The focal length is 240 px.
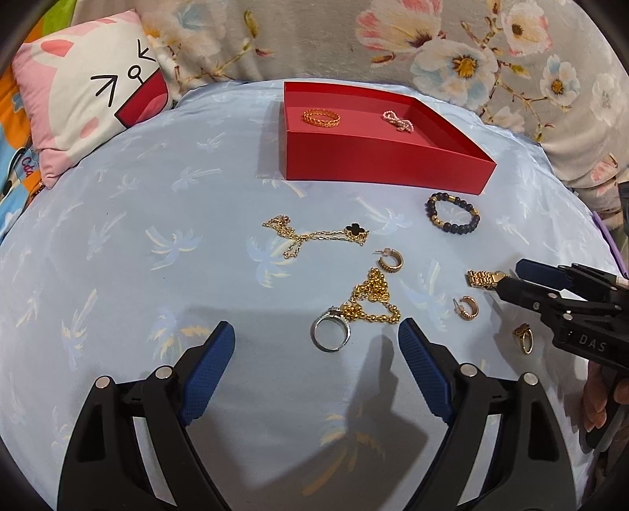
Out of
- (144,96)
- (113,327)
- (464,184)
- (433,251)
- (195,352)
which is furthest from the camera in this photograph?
(144,96)

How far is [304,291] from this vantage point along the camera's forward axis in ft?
0.463

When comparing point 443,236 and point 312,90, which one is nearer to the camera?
point 443,236

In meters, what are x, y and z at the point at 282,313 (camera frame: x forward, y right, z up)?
(0.131, -0.018, -0.032)

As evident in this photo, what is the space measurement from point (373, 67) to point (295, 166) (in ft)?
1.382

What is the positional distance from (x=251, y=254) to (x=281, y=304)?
41mm

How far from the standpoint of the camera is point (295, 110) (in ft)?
1.135

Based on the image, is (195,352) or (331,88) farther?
(331,88)

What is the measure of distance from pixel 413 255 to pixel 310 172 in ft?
0.380

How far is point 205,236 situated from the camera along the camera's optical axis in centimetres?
16.1

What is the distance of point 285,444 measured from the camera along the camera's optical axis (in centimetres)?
8.6

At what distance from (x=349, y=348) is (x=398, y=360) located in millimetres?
28

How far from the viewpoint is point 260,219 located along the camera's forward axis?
0.177 m

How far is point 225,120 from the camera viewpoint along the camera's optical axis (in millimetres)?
311

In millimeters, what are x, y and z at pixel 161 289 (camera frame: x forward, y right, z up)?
(129, -96, -21)

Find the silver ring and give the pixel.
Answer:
(314, 333)

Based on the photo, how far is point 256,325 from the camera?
0.124m

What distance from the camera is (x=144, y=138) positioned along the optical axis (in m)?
0.277
